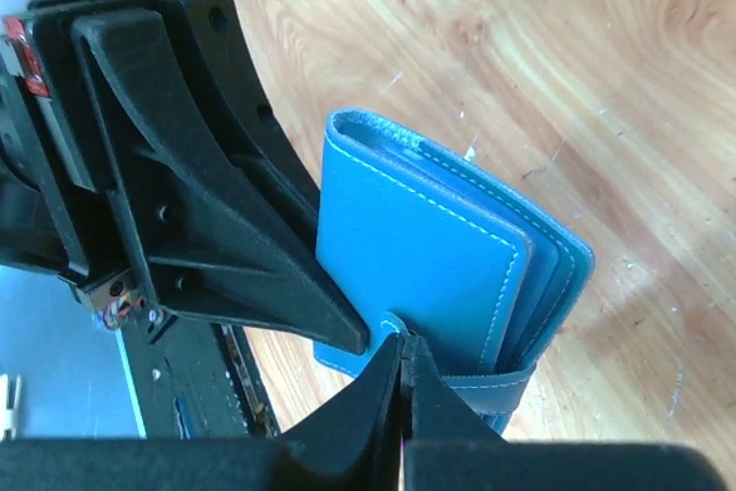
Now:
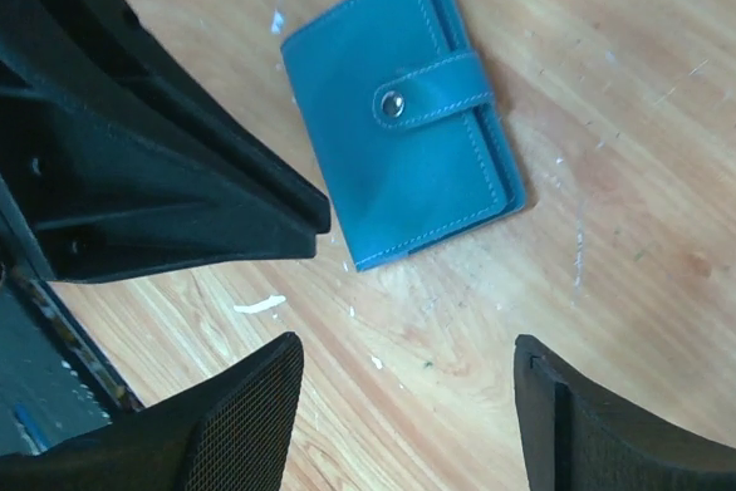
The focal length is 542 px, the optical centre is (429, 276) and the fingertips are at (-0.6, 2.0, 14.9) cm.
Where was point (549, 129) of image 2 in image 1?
[670, 282]
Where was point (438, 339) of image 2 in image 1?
[539, 433]
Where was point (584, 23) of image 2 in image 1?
[715, 206]
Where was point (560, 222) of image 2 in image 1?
[665, 360]
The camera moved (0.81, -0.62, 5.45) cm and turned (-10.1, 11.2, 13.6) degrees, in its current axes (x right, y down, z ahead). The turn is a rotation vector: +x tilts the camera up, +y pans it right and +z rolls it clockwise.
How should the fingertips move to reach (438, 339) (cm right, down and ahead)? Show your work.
In image 1: (539, 433)
Lens distortion: small
Corrected for the turn = (539, 433) rotated by (10.1, -11.2, -13.6) degrees = (451, 315)
Parallax in y = 315 − 339 = -24 px
Pixels from centre = 315 − 276 = 39 px
Depth = (focal length × move down − pixels from centre × move ahead) ÷ parallax = (542 × (-0.62) − 39 × 5.45) ÷ (-24) = (-336.04 − 212.55) ÷ (-24) = -548.59 ÷ (-24) = 22.9 cm
Right of the camera = (x − centre x) × depth ÷ focal length = (438 − 429) × 22.9 ÷ 542 = 0.4 cm
Down from the camera = (y − centre y) × depth ÷ focal length = (339 − 276) × 22.9 ÷ 542 = 2.7 cm
From the fingertips = (right, down, depth) − fingertips = (0.4, 2.7, 22.9) − (-0.6, 2.0, 14.9) = (1.0, 0.7, 8.0) cm
Between the fingers? no
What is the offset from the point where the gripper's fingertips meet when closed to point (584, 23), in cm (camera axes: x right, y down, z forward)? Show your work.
In image 1: (715, 206)
Lens distortion: small
Corrected for the turn = (715, 206) rotated by (10.1, -11.2, -13.6) degrees = (567, 63)
Parallax in y = 63 − 23 = 40 px
Pixels from centre = 63 − 276 = -213 px
Depth = (focal length × move down − pixels from centre × move ahead) ÷ parallax = (542 × (-0.62) − (-213) × 5.45) ÷ 40 = (-336.04 − (-1160.85)) ÷ 40 = 824.81 ÷ 40 = 20.6 cm
Right of the camera = (x − centre x) × depth ÷ focal length = (584 − 429) × 20.6 ÷ 542 = 5.9 cm
Down from the camera = (y − centre y) × depth ÷ focal length = (23 − 276) × 20.6 ÷ 542 = -9.6 cm
From the fingertips = (right, down, depth) − fingertips = (5.9, -9.6, 20.6) − (-0.6, 2.0, 14.9) = (6.5, -11.6, 5.7) cm
Between the fingers? no
